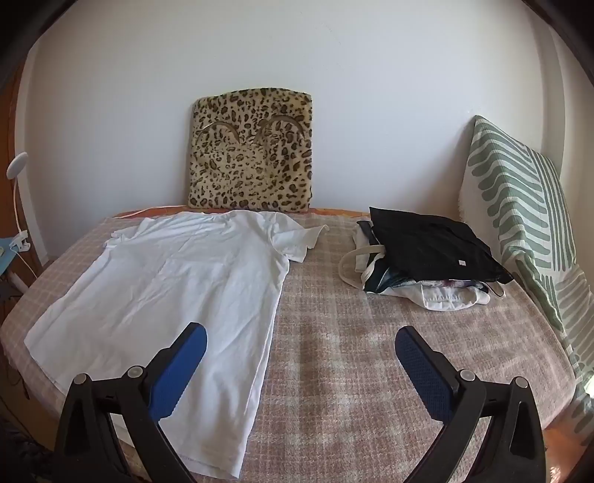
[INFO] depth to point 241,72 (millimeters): 502
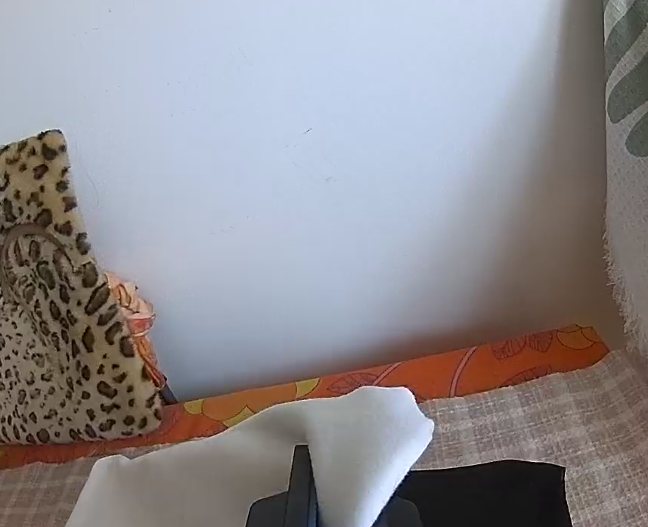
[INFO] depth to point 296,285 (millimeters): 520
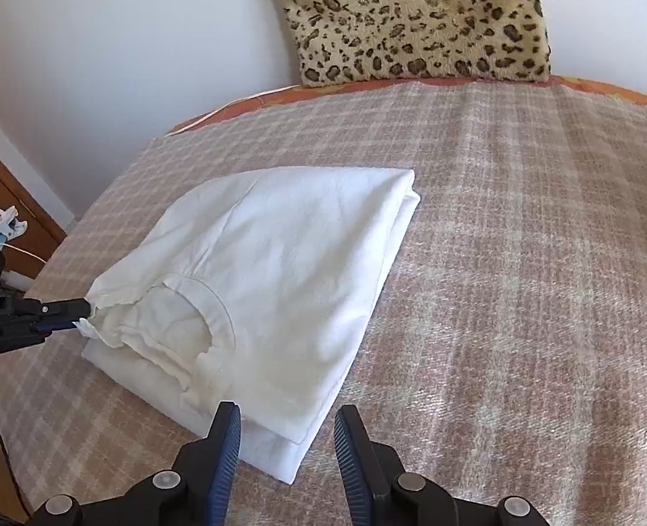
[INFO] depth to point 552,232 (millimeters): 198
